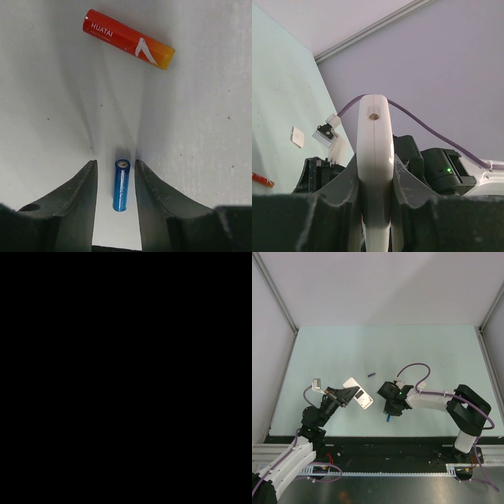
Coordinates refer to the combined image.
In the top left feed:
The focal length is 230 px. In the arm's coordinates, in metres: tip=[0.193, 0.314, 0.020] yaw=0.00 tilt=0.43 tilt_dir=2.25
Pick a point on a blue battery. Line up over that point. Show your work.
Blue battery: at (122, 185)
Going straight down, the gripper lands at: (116, 166)
Offset right in the image ~ 0.005 m
Offset up in the image ~ -0.014 m
Image right, in the arm's axes = (cos(yaw), sin(yaw)) = (cos(0.00), sin(0.00)) = (1.000, 0.000)
Image up, in the arm's axes = (-sin(yaw), cos(yaw)) = (0.000, 1.000)
Move = offset right * image right + offset up * image up = 0.005 * (1.000, 0.000) + (-0.014) * (0.000, 1.000) = (0.005, -0.014) m
New position = tip + move = (0.193, 0.314) + (0.005, -0.014) = (0.198, 0.300) m
Length of the move = sqrt(0.005**2 + (-0.014)**2) = 0.015 m
Already lined up (within 0.02 m)? 0.015 < 0.02, so yes
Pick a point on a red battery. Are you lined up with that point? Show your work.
Red battery: at (128, 39)
Going straight down, the gripper lands at: (116, 166)
Offset right in the image ~ 0.009 m
Offset up in the image ~ 0.079 m
Image right, in the arm's axes = (cos(yaw), sin(yaw)) = (cos(0.00), sin(0.00)) = (1.000, 0.000)
Image up, in the arm's axes = (-sin(yaw), cos(yaw)) = (0.000, 1.000)
Move = offset right * image right + offset up * image up = 0.009 * (1.000, 0.000) + 0.079 * (0.000, 1.000) = (0.009, 0.079) m
New position = tip + move = (0.193, 0.314) + (0.009, 0.079) = (0.202, 0.393) m
Length of the move = sqrt(0.009**2 + 0.079**2) = 0.080 m
Lined up (within 0.02 m)? 0.080 >= 0.02, so no
